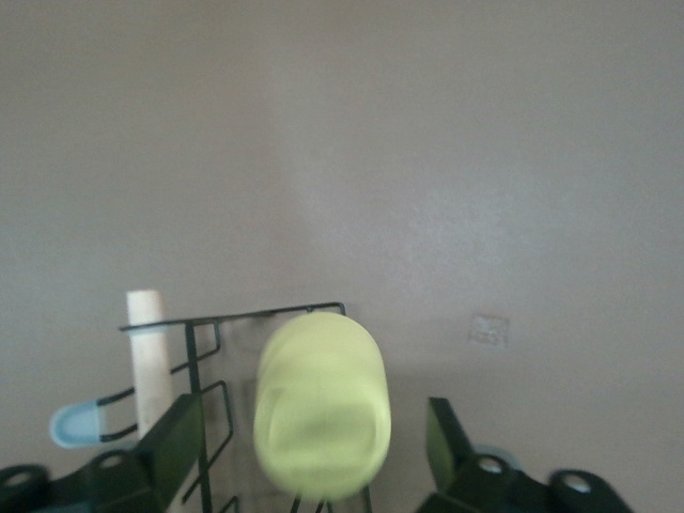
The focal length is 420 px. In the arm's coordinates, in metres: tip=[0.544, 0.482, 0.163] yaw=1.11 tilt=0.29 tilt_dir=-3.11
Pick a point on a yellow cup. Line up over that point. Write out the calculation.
Yellow cup: pixel (322, 406)
Going straight down, the gripper lands at: (317, 408)
Offset right in the picture ≈ 0.001 m
Offset up in the picture ≈ 0.000 m
Picture right, in the arm's axes = (cos(yaw), sin(yaw)) = (cos(1.11), sin(1.11)) = (0.445, 0.896)
Picture up, in the arm's axes = (-sin(yaw), cos(yaw)) = (-0.896, 0.445)
Move = offset right × picture right + offset up × picture up = 0.001 × (0.445, 0.896) + 0.000 × (-0.896, 0.445) = (0.000, 0.001) m
Goal = tip + move = (0.544, 0.482) + (0.000, 0.001) = (0.544, 0.483) m
Distance to move = √(0.000² + 0.001²) = 0.001 m
Lined up before moving (within 0.02 m)? 0.001 < 0.02, so yes
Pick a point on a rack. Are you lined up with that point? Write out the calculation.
Rack: pixel (204, 354)
Going straight down, the gripper lands at: (317, 408)
Offset right in the picture ≈ -0.131 m
Offset up in the picture ≈ 0.007 m
Picture right, in the arm's axes = (cos(yaw), sin(yaw)) = (cos(1.11), sin(1.11)) = (0.445, 0.896)
Picture up, in the arm's axes = (-sin(yaw), cos(yaw)) = (-0.896, 0.445)
Move = offset right × picture right + offset up × picture up = -0.131 × (0.445, 0.896) + 0.007 × (-0.896, 0.445) = (-0.065, -0.114) m
Goal = tip + move = (0.544, 0.482) + (-0.065, -0.114) = (0.479, 0.368) m
Distance to move = √((-0.065)² + (-0.114)²) = 0.131 m
Lined up (within 0.02 m)? 0.131 ≥ 0.02, so no
